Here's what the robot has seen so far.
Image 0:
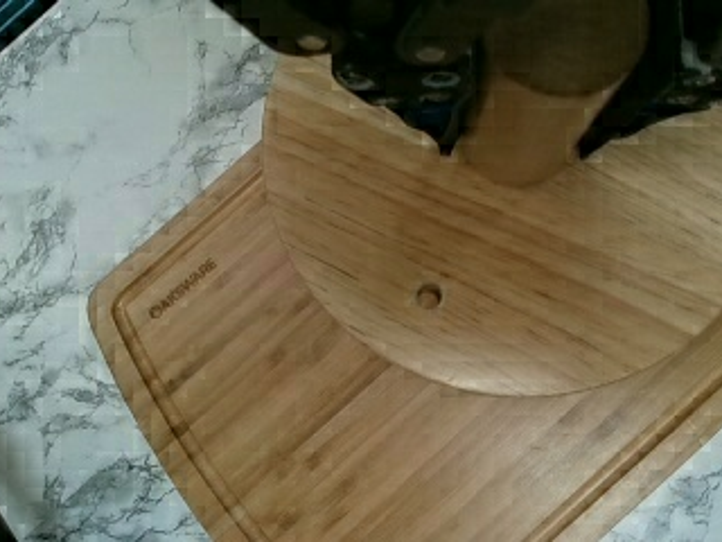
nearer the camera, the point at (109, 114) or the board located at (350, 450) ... The board located at (350, 450).
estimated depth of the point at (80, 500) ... 16.8 inches.
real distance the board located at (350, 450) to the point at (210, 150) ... 8.3 inches.
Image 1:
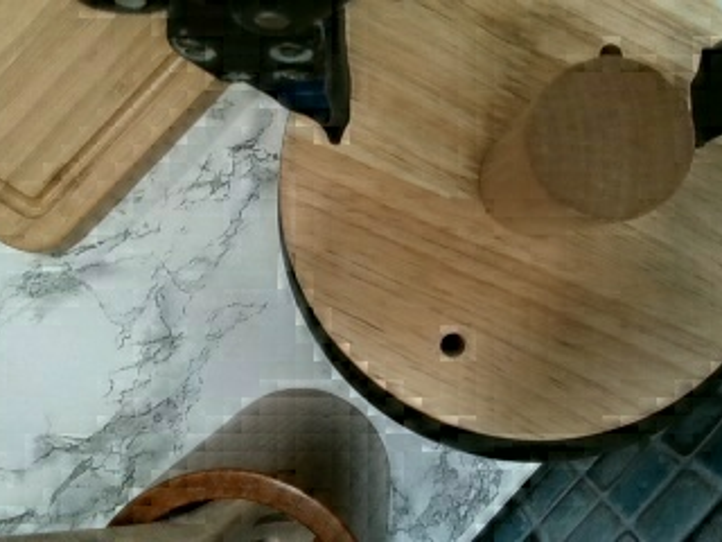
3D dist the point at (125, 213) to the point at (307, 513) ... 8.3 inches.
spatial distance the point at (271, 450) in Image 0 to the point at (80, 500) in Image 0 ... 5.1 inches.
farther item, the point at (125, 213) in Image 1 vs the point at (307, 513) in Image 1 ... The point at (125, 213) in Image 1.
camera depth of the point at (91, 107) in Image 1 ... 13.4 inches.
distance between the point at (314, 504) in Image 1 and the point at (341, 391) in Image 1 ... 5.8 inches.
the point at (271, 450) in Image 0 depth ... 15.5 inches.
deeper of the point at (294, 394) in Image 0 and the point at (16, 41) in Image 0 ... The point at (16, 41) in Image 0.
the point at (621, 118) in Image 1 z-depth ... 4.6 inches.
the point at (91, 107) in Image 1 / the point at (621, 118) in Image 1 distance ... 11.3 inches.
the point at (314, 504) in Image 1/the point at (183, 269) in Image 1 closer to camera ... The point at (314, 504) in Image 1.
